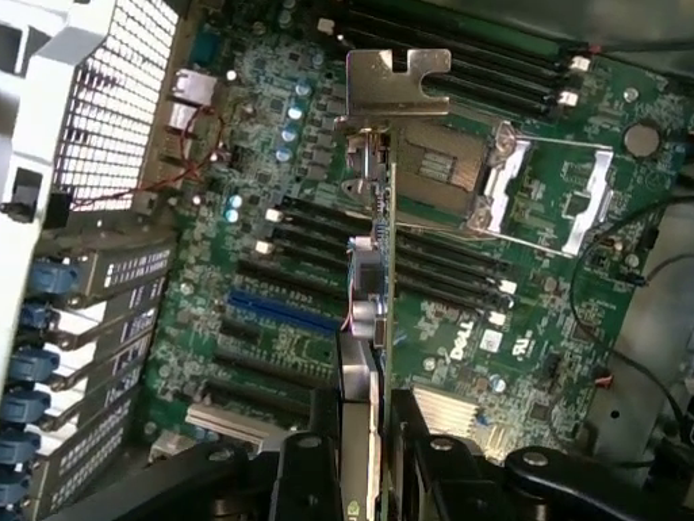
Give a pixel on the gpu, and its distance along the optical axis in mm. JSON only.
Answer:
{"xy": [367, 324], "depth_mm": 157}

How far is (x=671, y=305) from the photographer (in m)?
0.350

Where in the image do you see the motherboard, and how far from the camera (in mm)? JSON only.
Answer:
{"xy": [256, 200], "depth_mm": 335}

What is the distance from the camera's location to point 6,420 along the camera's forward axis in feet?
0.733

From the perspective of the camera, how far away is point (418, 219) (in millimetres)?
331

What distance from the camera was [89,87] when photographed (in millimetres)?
218

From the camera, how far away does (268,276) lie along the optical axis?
0.331 metres

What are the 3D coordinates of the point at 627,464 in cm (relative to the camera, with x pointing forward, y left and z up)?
(31.2, -16.1, -11.8)

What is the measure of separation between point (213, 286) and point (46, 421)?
0.129m

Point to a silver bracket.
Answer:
(398, 79)

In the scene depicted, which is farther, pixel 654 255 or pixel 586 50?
pixel 654 255

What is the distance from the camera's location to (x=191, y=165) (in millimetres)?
324

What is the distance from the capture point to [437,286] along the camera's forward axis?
1.098 ft

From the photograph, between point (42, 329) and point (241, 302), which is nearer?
point (42, 329)

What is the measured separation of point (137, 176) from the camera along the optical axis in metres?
0.293

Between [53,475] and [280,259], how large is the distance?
0.558 feet

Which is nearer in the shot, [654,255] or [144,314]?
[144,314]

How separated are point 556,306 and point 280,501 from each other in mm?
289

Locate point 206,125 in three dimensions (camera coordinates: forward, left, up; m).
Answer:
(0.323, 0.086, 0.083)

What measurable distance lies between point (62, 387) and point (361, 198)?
193mm
